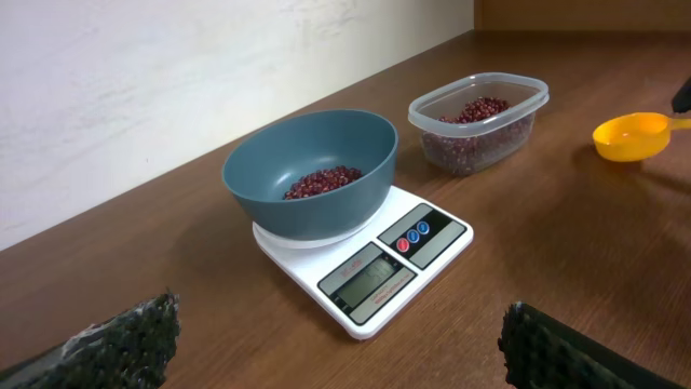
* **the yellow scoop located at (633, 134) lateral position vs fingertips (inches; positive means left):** -12
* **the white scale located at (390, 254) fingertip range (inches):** 9
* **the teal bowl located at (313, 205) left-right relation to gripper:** left
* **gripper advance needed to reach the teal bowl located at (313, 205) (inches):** 7
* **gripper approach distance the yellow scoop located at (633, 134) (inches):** 12
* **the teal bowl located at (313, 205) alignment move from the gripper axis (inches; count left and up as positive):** 1, -2
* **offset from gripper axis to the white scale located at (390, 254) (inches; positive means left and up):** -2, -5
